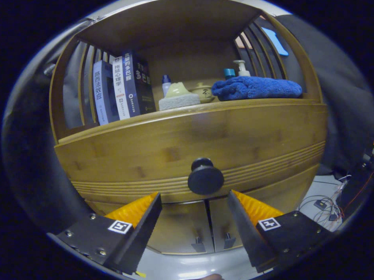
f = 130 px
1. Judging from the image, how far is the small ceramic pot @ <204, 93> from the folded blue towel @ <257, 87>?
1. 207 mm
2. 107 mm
1.
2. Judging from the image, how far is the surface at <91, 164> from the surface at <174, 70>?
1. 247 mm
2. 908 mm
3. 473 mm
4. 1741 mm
3.
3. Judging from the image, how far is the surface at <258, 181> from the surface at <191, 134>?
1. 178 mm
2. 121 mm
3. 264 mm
2.
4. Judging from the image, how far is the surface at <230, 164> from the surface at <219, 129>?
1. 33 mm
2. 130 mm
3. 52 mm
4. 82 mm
3.
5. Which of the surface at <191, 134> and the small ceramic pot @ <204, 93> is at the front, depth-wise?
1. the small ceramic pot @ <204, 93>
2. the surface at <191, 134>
2.
